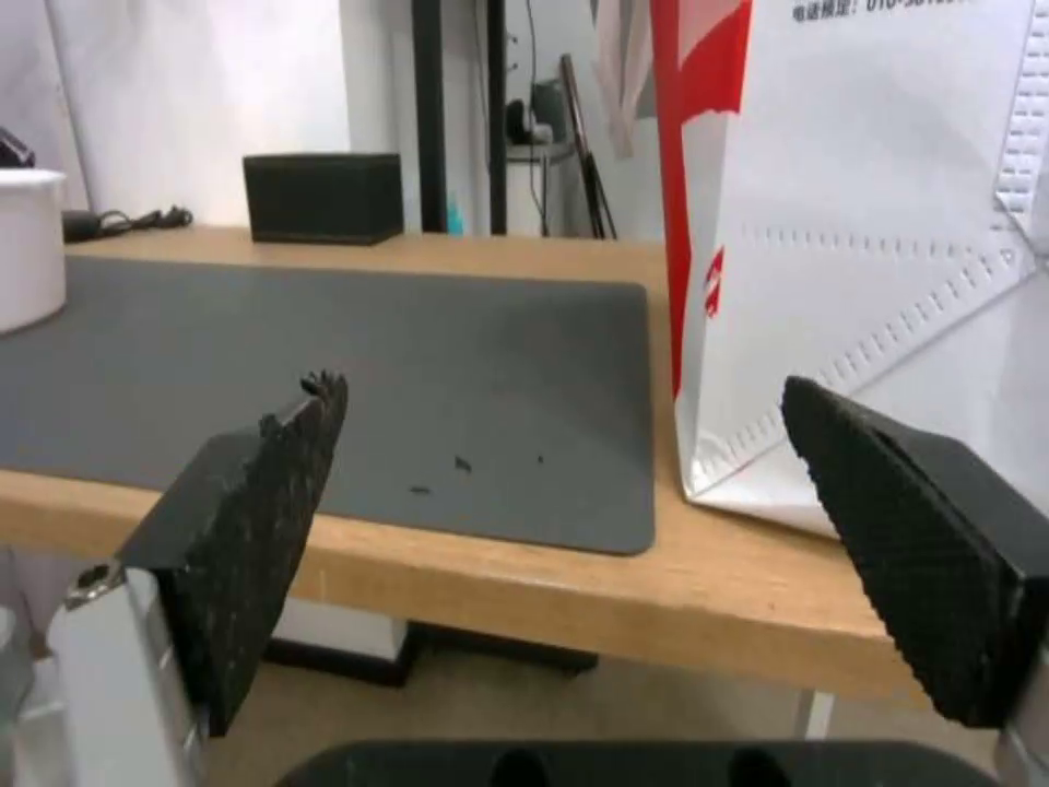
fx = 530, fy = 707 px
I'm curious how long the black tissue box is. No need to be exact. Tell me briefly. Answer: 23 cm, roughly.
